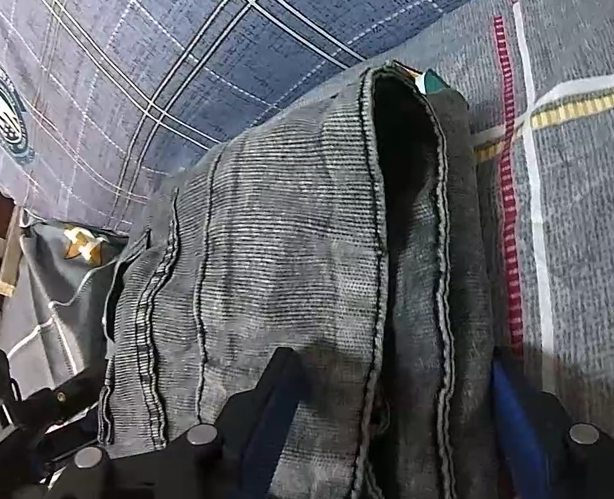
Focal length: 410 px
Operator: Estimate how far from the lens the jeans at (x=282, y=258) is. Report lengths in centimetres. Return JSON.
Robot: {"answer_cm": 12.4}
